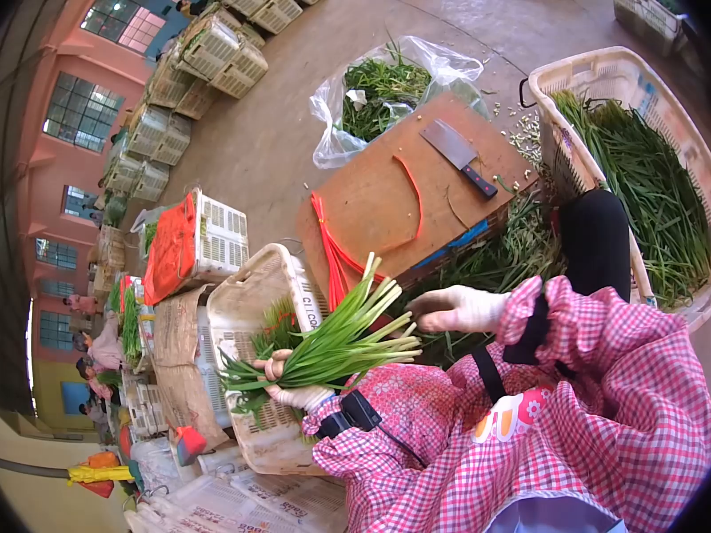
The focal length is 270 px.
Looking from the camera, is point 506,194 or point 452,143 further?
point 452,143

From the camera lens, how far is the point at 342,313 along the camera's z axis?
41.0cm

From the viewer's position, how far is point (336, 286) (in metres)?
0.69

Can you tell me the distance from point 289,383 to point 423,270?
509 mm

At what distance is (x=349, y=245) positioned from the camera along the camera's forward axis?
70.6 cm

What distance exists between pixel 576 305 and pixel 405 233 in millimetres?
424

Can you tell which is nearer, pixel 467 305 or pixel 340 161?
pixel 467 305

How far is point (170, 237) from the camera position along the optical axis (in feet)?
3.82

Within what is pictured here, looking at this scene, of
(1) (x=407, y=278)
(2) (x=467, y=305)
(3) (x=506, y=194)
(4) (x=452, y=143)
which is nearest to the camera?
(2) (x=467, y=305)

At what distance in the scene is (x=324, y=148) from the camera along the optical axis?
0.87m

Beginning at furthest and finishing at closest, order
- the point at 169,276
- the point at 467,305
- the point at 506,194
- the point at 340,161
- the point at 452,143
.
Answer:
the point at 169,276
the point at 340,161
the point at 452,143
the point at 506,194
the point at 467,305

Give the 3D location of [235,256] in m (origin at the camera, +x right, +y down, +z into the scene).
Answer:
(-0.604, -0.049, 1.283)

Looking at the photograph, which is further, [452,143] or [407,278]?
[407,278]

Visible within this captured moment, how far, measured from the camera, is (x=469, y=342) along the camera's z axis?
0.62m

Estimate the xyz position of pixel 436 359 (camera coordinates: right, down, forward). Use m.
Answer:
(0.223, 0.256, 0.698)

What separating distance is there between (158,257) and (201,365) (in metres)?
0.65

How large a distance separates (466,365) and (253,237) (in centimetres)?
124.5

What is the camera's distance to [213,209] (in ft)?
4.01

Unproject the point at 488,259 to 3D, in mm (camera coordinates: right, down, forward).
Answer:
(351, -18, 661)

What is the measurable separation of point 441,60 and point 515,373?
2.897ft

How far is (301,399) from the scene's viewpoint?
1.388 feet

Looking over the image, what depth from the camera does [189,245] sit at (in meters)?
1.03

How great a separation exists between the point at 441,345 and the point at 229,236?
3.653 ft
